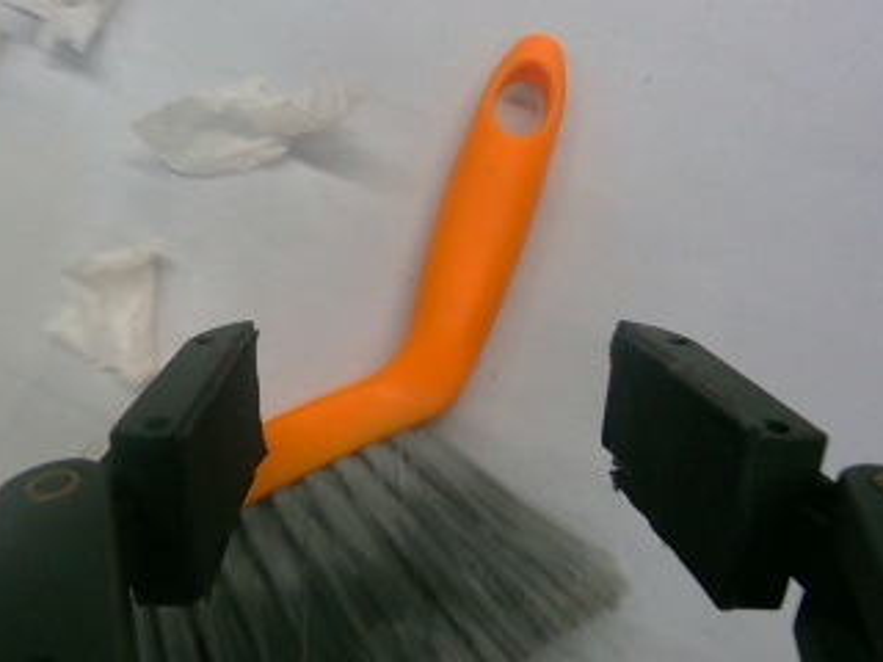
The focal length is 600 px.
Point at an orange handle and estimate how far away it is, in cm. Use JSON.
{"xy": [412, 393], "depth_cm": 14.2}
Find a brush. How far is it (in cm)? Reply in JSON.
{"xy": [395, 561], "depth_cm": 13.6}
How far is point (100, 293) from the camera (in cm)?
15.9
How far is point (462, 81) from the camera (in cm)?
18.2
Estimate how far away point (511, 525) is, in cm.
13.9
